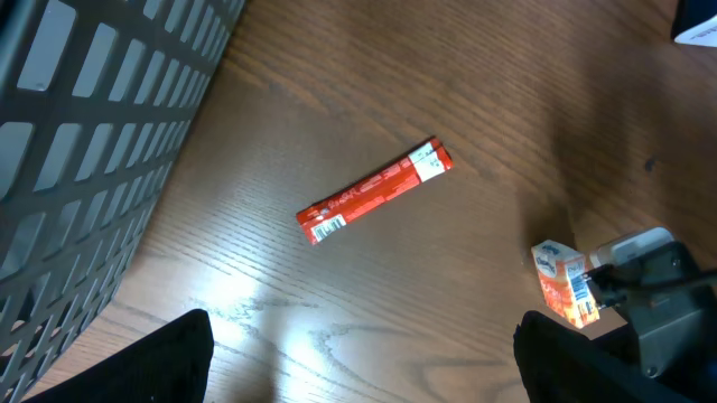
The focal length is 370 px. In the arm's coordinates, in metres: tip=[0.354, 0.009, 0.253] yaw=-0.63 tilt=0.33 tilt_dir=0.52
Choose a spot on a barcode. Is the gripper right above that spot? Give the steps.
Barcode: pixel (334, 223)
Where the gripper would land: (321, 194)
Gap right in the image ≈ 0.011 m
Gap up in the image ≈ -0.027 m
Image right, in the arm's axes = (cos(yaw), sin(yaw)) = (cos(-0.63), sin(-0.63)) = (0.808, -0.589)
Image up, in the arm's axes = (-sin(yaw), cos(yaw)) = (0.589, 0.808)
Move = gap right · image right + gap up · image up = 0.011 · (0.808, -0.589) + (-0.027) · (0.589, 0.808) = (-0.007, -0.028) m
Target = tip + move = (0.354, 0.009) + (-0.007, -0.028) = (0.347, -0.019) m
Distance to move = √((-0.007)² + (-0.028)²) = 0.029 m
Lined up (within 0.02 m)? 0.029 ≥ 0.02, so no
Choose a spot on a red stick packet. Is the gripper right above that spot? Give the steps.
Red stick packet: pixel (427, 161)
Where the gripper would land: (321, 194)
Gap right in the image ≈ 0.102 m
Gap up in the image ≈ 0.032 m
Image right, in the arm's axes = (cos(yaw), sin(yaw)) = (cos(-0.63), sin(-0.63)) = (0.808, -0.589)
Image up, in the arm's axes = (-sin(yaw), cos(yaw)) = (0.589, 0.808)
Move = gap right · image right + gap up · image up = 0.102 · (0.808, -0.589) + 0.032 · (0.589, 0.808) = (0.101, -0.034) m
Target = tip + move = (0.354, 0.009) + (0.101, -0.034) = (0.455, -0.025) m
Distance to move = √(0.101² + (-0.034)²) = 0.107 m
Lined up (within 0.02 m)? 0.107 ≥ 0.02, so no
